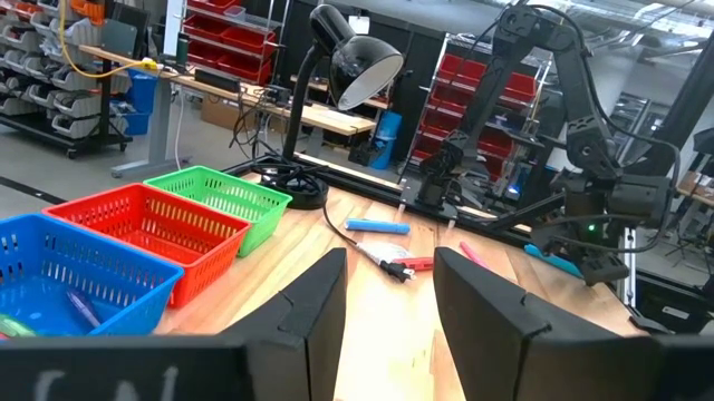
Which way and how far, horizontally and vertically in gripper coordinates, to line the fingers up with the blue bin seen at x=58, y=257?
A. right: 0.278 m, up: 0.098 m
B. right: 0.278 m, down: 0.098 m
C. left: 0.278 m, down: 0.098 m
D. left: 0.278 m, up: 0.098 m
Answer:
C.
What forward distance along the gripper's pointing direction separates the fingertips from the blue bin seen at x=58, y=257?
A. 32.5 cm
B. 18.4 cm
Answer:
B.
